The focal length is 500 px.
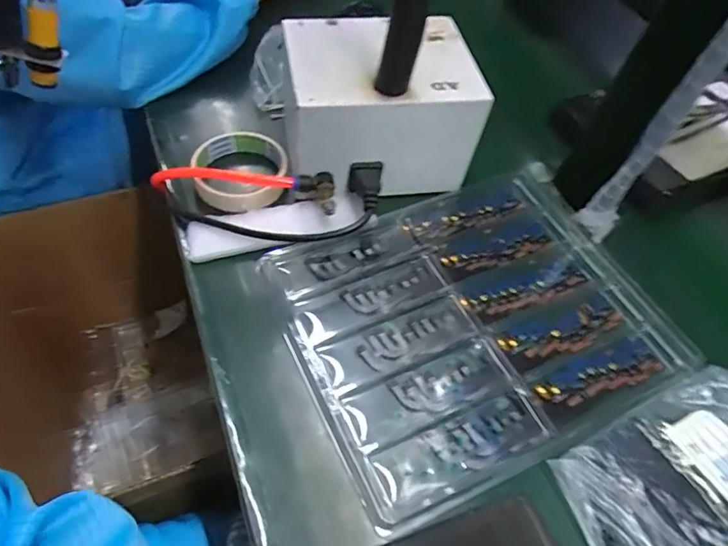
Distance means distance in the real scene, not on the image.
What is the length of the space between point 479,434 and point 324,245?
185mm

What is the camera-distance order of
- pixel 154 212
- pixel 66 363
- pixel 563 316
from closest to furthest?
pixel 563 316, pixel 154 212, pixel 66 363

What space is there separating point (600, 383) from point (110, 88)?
0.52 m

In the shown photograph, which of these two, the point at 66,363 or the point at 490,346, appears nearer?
the point at 490,346

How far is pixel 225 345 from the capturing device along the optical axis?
37.2 centimetres

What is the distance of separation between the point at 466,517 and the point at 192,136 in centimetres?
40.9

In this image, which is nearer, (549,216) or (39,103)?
(549,216)

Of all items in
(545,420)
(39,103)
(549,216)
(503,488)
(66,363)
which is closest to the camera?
(503,488)

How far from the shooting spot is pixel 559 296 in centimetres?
42.7

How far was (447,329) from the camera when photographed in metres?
0.39

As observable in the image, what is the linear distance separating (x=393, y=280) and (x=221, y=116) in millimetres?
289

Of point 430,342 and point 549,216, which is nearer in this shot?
point 430,342

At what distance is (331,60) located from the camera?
1.555 ft

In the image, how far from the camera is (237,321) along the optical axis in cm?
38.7

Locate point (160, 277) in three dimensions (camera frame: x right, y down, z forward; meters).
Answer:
(-0.356, 0.008, 0.847)

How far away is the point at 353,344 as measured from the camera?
14.65 inches

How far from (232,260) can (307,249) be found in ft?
0.21

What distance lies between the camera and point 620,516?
12.69 inches

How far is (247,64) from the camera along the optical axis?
0.58 meters

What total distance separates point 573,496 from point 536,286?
6.55 inches

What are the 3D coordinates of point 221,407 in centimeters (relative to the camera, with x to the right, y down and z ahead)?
(-9.9, 9.3, 34.0)

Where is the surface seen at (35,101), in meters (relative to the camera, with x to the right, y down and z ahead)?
(-0.374, -0.196, 0.538)

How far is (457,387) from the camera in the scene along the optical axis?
0.36 meters
